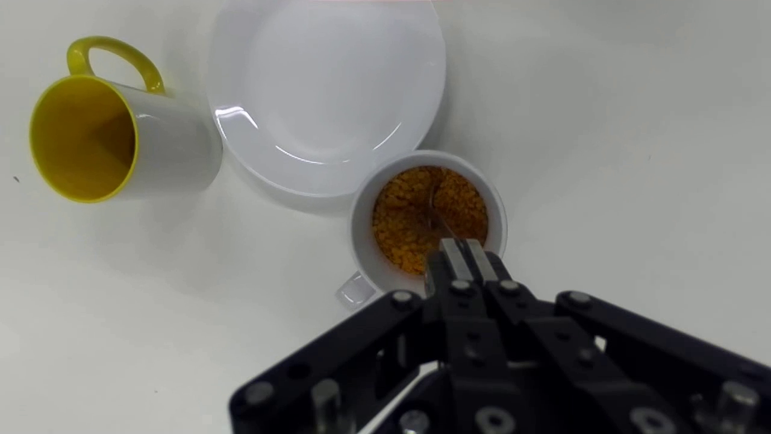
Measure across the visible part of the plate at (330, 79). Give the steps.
Physical span ≈ 18.9 cm
Edges: (211, 105), (440, 105)
Span in pixels = 440 - 211 = 229 px
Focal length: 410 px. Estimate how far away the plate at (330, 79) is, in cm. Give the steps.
Distance = focal length * physical span / span in pixels = 410 * 18.9 / 229 = 33.8 cm
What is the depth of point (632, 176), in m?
0.30
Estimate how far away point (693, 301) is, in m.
0.30
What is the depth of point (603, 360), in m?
0.09
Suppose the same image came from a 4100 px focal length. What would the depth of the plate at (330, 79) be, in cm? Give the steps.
Distance = focal length * physical span / span in pixels = 4100 * 18.9 / 229 = 338.4 cm
